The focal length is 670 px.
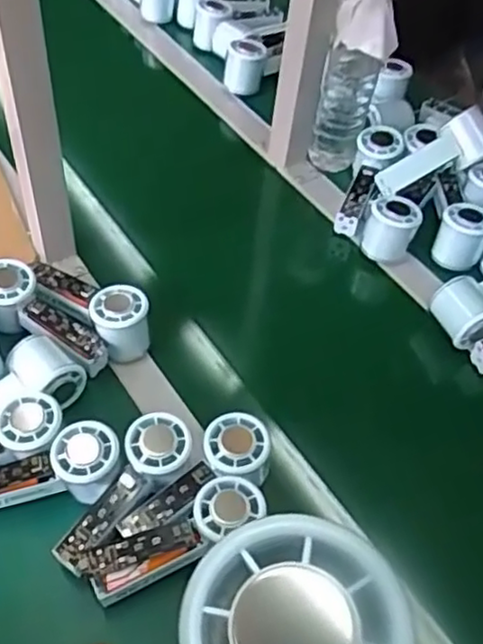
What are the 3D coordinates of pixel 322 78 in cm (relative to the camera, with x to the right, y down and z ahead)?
(9.8, -29.8, 86.3)

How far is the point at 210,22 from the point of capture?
105.4cm

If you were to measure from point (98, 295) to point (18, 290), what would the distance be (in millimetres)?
80

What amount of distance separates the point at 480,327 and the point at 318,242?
0.35 m

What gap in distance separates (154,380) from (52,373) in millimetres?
113

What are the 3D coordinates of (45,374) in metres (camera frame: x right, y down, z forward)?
(-0.184, 0.049, 0.619)

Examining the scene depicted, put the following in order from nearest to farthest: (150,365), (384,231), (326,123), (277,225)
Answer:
(150,365), (384,231), (326,123), (277,225)

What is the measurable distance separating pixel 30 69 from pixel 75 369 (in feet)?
1.19

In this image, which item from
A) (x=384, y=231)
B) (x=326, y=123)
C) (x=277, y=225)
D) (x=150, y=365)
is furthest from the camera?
(x=277, y=225)

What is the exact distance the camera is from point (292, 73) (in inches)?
34.02

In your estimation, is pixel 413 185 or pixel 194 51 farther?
pixel 194 51

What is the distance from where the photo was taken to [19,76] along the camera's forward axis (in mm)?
762

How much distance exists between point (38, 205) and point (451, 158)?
510 millimetres

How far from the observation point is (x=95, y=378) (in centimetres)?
66.9

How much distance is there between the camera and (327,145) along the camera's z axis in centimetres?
91.6

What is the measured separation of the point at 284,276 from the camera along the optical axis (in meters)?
1.07

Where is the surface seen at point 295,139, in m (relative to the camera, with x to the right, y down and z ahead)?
(0.069, -0.240, 0.916)

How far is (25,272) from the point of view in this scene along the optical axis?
2.193 feet

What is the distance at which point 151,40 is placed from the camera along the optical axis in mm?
1153

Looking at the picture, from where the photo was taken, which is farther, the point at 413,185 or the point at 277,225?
the point at 277,225

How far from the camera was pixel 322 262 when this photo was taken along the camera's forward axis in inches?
40.72

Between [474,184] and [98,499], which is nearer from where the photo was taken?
[98,499]

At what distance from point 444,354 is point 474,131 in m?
0.27
